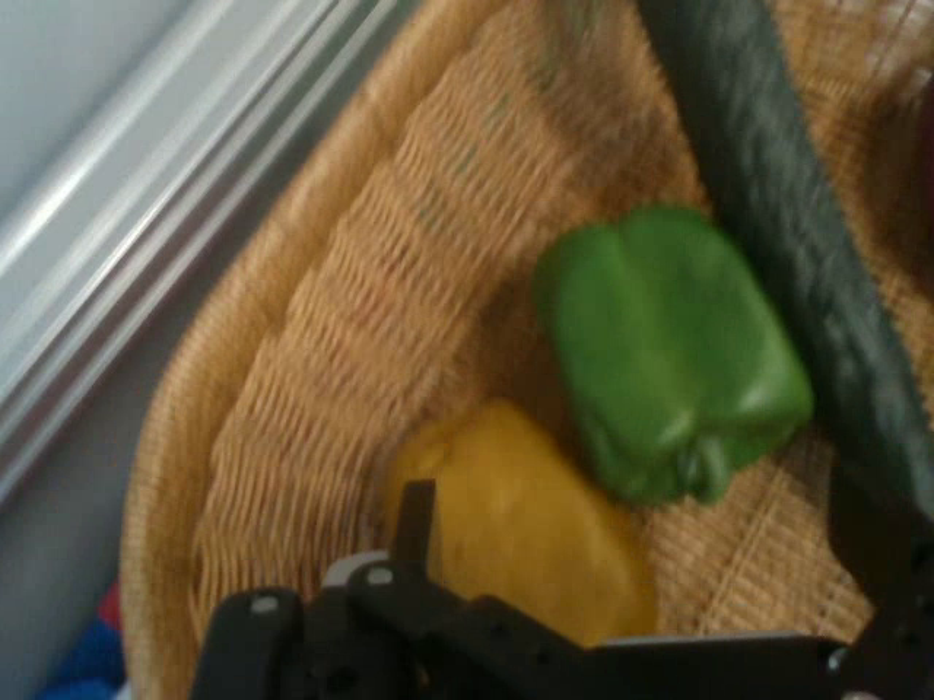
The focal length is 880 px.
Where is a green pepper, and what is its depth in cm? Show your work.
Location: (686, 378)
Edges: (628, 218), (723, 492)
Size in the image = √((723 − 628)² + (492 − 218)²) = 290 px
Actual size ≈ 8.0 cm
Distance = focal length × actual size ÷ size in the image = 880 × 8.0 ÷ 290 = 24.3 cm
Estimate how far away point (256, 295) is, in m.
0.250
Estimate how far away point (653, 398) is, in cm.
23.0
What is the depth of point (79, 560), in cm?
48.4
